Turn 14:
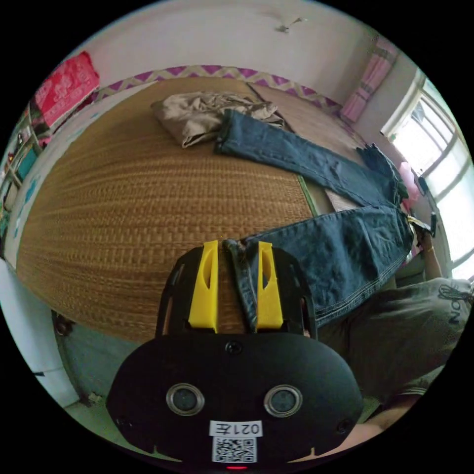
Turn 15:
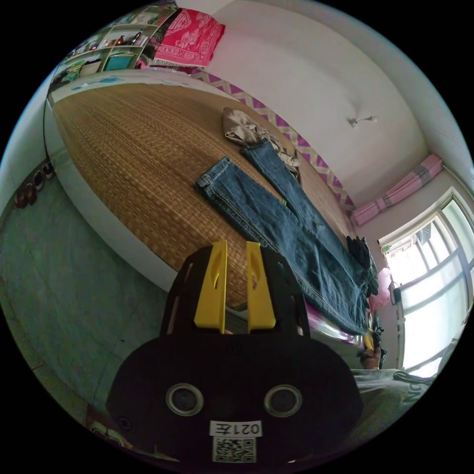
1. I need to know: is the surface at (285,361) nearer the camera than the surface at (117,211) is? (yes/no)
yes
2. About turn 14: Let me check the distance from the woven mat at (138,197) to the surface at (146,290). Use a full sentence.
Measured in 3D, the distance from the woven mat at (138,197) to the surface at (146,290) is 15.5 centimeters.
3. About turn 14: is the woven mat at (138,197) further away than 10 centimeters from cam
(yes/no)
yes
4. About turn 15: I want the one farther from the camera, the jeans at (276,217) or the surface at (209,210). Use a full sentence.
Given the jeans at (276,217) and the surface at (209,210), the farther one from the lens is the jeans at (276,217).
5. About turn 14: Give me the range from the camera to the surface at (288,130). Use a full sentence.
The surface at (288,130) lies at roughly 42.6 centimeters from the camera.
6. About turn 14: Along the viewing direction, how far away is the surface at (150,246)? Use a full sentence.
The z-distance from the camera to the surface at (150,246) is 17.2 centimeters.
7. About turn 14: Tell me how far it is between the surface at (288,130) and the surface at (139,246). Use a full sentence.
Between the surface at (288,130) and the surface at (139,246), the distance is 60.9 centimeters.
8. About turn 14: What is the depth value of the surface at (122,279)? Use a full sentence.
Seen from the camera, the surface at (122,279) lies at a depth of 14.7 centimeters.
